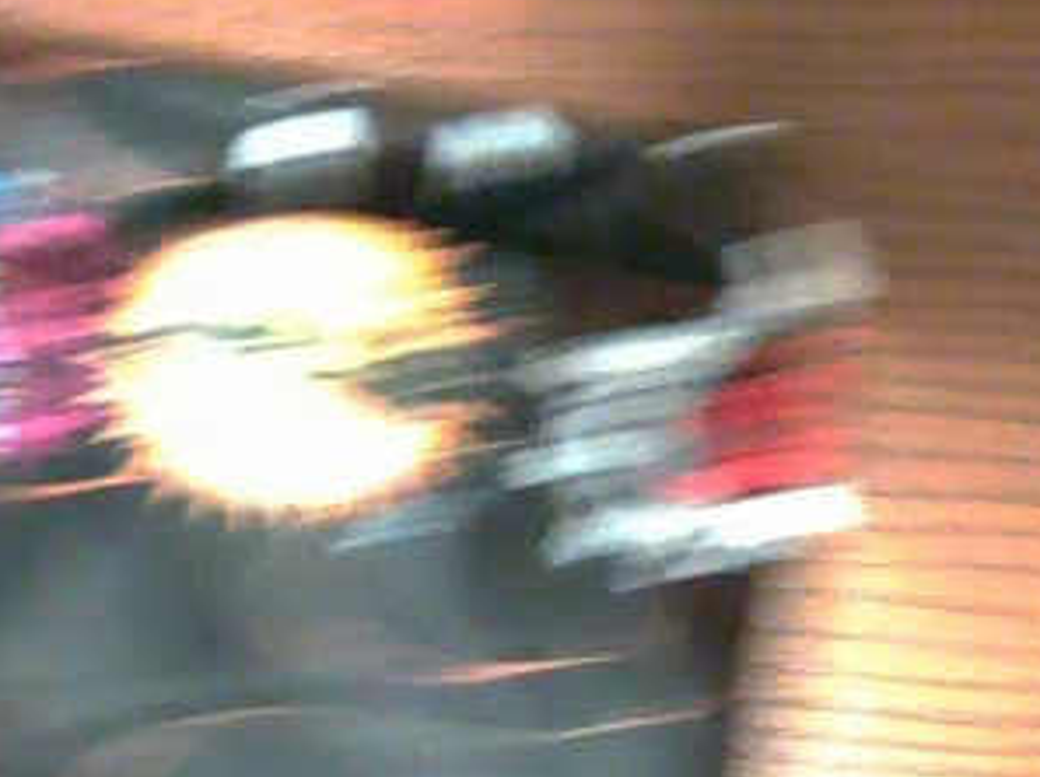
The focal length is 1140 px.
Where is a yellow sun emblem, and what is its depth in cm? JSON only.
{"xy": [278, 302], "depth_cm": 15.4}
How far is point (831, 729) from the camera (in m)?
0.167
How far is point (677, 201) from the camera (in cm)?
15.2
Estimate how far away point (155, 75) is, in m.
0.153
